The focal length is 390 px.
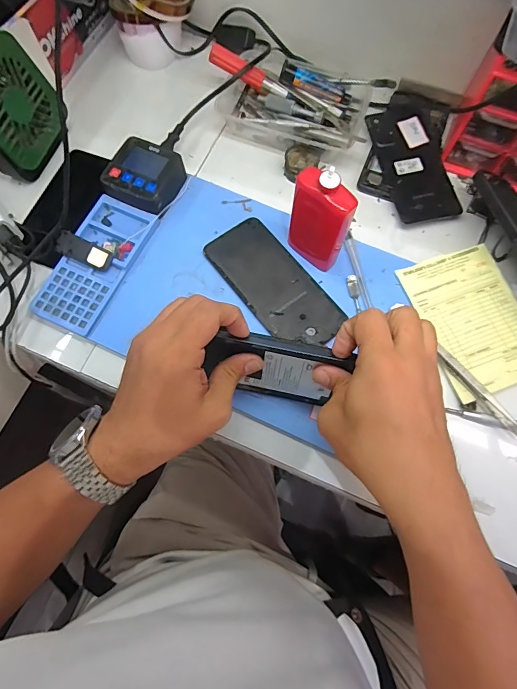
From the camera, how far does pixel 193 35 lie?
1.772 feet

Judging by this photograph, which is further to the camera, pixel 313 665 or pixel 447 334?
pixel 447 334

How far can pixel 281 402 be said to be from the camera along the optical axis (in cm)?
37.3

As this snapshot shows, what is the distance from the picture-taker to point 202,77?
54.6 cm

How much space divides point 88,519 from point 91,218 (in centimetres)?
29.9

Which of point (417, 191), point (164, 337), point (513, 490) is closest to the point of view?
point (164, 337)

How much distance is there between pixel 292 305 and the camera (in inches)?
15.71

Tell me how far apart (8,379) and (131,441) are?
0.275m

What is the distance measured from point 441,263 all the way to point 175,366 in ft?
1.029

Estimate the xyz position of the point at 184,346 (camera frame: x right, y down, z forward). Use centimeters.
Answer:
(-5.1, 0.1, 26.7)

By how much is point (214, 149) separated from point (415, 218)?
25.2cm

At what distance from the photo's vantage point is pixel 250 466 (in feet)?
1.884

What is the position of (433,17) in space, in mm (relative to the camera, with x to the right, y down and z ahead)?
(193, -360, 429)

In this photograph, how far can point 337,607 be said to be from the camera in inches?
17.49

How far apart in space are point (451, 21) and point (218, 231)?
1.126 feet

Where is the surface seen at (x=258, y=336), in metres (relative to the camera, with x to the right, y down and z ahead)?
(0.000, -0.006, 0.317)

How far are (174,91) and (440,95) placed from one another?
36.5 cm

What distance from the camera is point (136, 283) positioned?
0.405 metres

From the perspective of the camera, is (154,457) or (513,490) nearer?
(154,457)

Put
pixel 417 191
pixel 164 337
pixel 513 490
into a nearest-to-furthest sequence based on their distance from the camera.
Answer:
pixel 164 337 < pixel 513 490 < pixel 417 191

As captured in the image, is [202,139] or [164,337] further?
[202,139]

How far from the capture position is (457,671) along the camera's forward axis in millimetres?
246

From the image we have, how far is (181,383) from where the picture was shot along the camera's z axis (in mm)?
269
